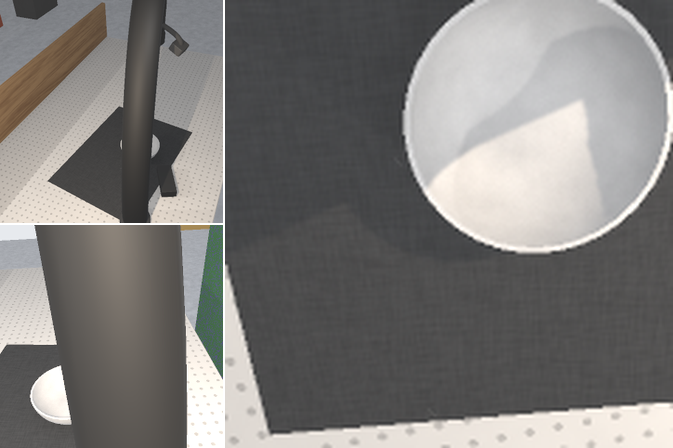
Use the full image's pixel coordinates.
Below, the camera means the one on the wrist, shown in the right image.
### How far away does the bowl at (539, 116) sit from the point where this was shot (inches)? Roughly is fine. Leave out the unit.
17

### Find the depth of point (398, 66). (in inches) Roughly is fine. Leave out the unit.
16

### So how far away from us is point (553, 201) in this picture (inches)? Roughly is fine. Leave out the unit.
17

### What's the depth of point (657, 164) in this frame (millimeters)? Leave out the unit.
388

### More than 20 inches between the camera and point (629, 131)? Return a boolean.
false

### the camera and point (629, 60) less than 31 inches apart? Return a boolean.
true

